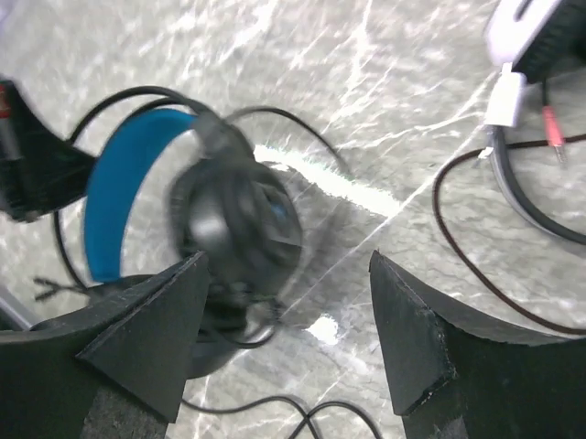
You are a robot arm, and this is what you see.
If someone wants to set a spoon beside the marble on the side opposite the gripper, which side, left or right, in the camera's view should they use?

right

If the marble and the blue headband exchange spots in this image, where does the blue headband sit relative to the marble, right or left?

right

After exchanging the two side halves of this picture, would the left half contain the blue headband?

no

